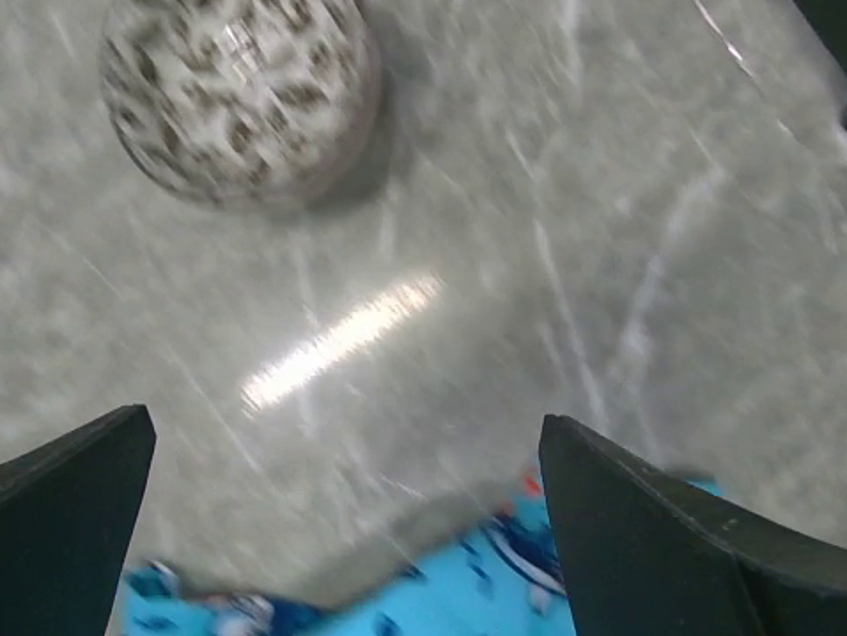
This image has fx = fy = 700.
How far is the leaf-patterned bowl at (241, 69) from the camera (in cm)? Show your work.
True span: about 11.9 cm
Opposite edges: (101, 62), (378, 62)
Span in pixels = 378 - 101 = 277 px
Distance from the camera = focal length * true span / span in pixels = 700 * 11.9 / 277 = 30.1 cm
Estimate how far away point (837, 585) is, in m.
0.07
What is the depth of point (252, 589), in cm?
37.1
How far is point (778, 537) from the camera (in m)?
0.09
